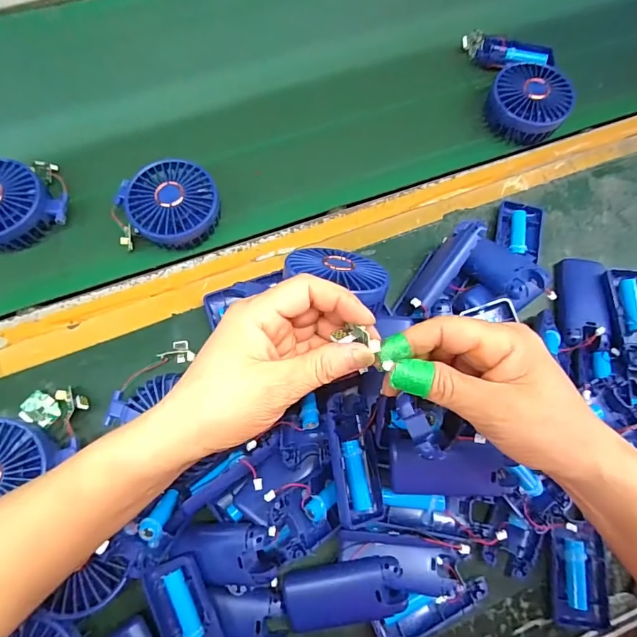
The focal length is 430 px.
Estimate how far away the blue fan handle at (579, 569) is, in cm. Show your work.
Edge pixels: (575, 522), (580, 628)
Real size ≈ 8.9 cm
Apparent size = √((580 - 575)² + (628 - 522)²) = 106 px
Depth = focal length × real size / apparent size = 430 × 8.9 / 106 = 36.1 cm
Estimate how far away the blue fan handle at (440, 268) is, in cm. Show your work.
Edge pixels: (474, 221), (408, 315)
Real size ≈ 10.4 cm
Apparent size = √((474 - 408)² + (315 - 221)²) = 115 px
Depth = focal length × real size / apparent size = 430 × 10.4 / 115 = 38.9 cm
